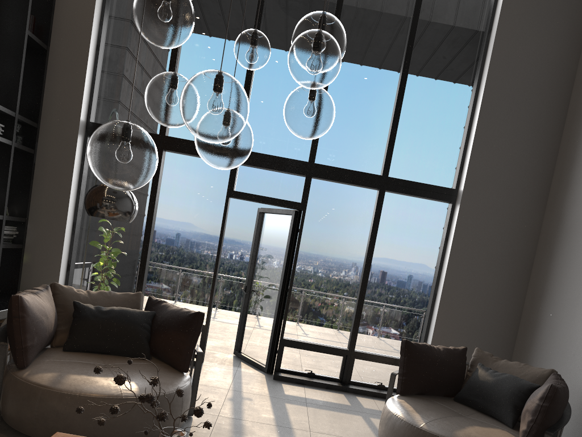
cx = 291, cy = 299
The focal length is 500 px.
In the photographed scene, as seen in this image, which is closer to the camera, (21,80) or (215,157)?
(215,157)

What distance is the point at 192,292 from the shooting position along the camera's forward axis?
232 inches

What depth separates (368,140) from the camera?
574 cm

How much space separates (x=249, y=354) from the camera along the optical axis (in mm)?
6399

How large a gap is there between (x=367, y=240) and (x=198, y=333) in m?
2.66

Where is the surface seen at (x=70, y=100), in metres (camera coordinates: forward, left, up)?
(5.40, 2.39, 2.15)

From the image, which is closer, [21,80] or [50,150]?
[21,80]

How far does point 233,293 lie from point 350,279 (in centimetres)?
500

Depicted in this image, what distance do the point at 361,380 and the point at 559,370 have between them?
2.14 metres

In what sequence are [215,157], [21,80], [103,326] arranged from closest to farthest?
[215,157] < [103,326] < [21,80]

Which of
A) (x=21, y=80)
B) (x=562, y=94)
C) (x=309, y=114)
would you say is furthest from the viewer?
(x=562, y=94)

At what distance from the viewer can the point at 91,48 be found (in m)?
5.40

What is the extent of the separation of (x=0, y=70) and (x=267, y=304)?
145 inches

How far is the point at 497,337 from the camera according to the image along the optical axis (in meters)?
5.71

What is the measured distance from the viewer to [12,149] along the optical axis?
16.4ft

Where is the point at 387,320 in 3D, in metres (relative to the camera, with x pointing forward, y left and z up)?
(5.95, -1.16, -0.25)

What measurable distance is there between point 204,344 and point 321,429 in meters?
2.03

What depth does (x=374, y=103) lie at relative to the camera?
18.7 ft

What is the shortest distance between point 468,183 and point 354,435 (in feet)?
10.1

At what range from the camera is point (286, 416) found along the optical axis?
456 centimetres

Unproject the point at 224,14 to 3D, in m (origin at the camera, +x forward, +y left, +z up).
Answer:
(5.58, 0.75, 3.20)

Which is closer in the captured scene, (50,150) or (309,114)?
(309,114)

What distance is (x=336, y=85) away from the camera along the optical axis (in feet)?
18.6
